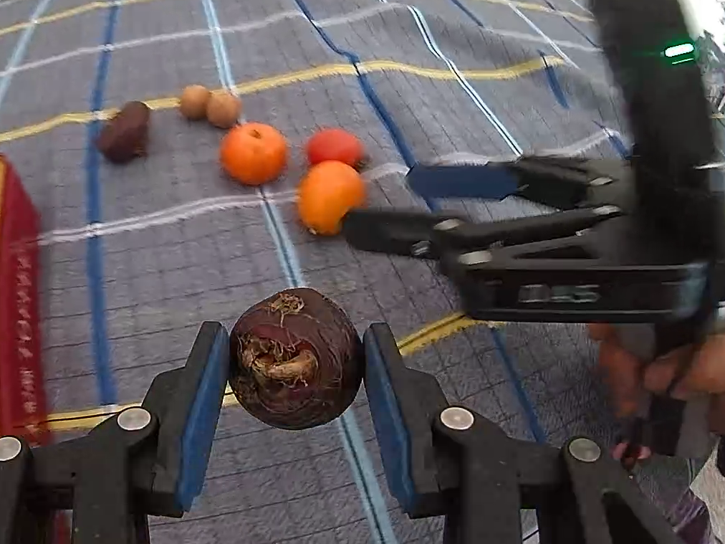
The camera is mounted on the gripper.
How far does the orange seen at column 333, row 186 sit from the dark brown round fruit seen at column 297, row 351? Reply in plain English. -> 13.3 centimetres or so.
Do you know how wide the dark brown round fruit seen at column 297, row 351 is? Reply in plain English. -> roughly 3.6 centimetres
